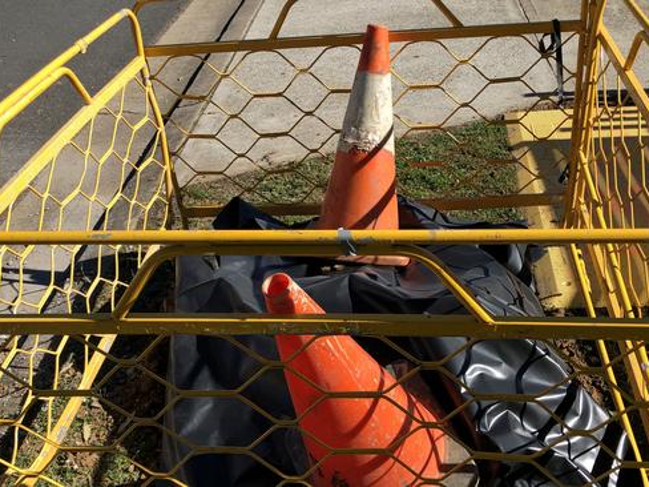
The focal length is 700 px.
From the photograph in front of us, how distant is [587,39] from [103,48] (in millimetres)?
4931

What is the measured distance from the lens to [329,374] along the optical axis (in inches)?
81.5

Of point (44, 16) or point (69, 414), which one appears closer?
point (69, 414)

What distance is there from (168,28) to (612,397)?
566 centimetres

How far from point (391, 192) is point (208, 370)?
3.40 feet

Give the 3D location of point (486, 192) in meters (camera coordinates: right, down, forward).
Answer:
(0.94, -0.30, 4.01)

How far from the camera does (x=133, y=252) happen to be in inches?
151

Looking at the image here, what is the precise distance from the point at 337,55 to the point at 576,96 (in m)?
3.25

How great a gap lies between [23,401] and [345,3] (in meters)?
5.41

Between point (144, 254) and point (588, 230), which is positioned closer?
point (588, 230)

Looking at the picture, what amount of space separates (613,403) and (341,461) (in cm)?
124

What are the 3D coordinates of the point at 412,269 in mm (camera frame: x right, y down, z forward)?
(365, 107, 2867)

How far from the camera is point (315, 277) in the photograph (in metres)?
2.80

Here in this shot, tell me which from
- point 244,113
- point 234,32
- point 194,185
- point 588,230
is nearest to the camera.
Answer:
point 588,230

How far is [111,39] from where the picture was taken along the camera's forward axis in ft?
22.1

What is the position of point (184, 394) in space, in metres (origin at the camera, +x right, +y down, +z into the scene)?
(-0.36, 0.39, 1.84)

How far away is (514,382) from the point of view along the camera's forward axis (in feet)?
7.82

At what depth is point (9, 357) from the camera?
236 cm

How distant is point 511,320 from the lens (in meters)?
1.58

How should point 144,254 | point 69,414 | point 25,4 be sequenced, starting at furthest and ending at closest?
point 25,4
point 144,254
point 69,414

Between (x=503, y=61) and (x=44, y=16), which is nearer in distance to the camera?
(x=503, y=61)

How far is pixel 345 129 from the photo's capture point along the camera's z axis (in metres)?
2.94

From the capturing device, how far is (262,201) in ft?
13.7
